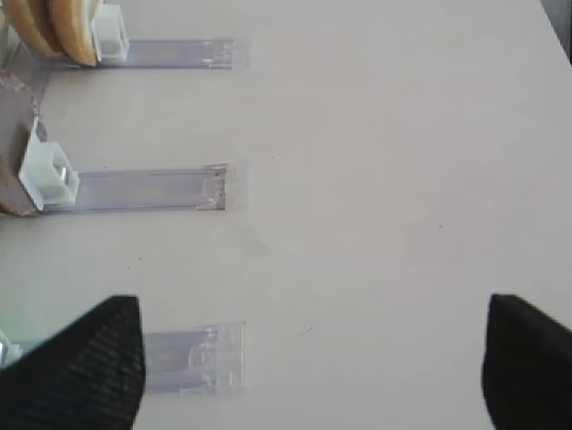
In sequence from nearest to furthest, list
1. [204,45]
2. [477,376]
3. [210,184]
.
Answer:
[477,376] → [210,184] → [204,45]

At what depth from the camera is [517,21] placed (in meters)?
0.516

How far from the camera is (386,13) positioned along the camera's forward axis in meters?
0.526

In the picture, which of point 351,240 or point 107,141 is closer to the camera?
point 351,240

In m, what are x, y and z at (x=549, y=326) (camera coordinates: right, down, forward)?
(0.047, 0.020, 0.100)

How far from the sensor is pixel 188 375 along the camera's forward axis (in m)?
0.324

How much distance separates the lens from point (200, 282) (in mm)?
360

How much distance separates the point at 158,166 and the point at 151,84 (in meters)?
0.090

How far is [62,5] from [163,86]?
0.090 meters

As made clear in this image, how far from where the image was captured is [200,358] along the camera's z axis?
0.330 m

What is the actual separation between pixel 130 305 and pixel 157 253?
0.862 ft

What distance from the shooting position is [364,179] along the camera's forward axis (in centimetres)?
40.7

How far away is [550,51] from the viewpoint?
49.0 centimetres

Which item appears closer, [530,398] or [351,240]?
[530,398]

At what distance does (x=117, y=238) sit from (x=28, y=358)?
29.6 centimetres

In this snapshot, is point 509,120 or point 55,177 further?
point 509,120

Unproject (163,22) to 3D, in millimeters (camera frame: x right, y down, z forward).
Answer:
(-109, -171, 520)

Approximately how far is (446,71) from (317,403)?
300 millimetres

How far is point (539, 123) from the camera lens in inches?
17.24

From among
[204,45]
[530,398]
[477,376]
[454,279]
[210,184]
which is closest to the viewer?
[530,398]

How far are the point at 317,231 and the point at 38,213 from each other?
7.33 inches

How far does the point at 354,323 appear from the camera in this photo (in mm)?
340

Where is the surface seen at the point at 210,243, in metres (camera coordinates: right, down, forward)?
(-0.049, 0.018, 0.377)
